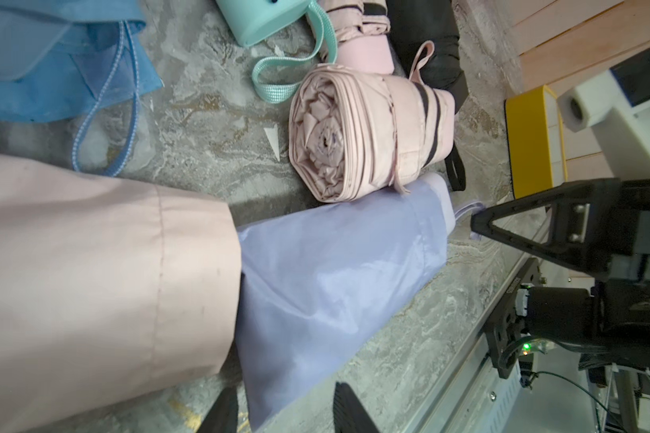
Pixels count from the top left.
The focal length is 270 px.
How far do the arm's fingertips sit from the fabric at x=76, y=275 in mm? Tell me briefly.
75 millimeters, roughly.
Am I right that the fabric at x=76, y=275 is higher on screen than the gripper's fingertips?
Yes.
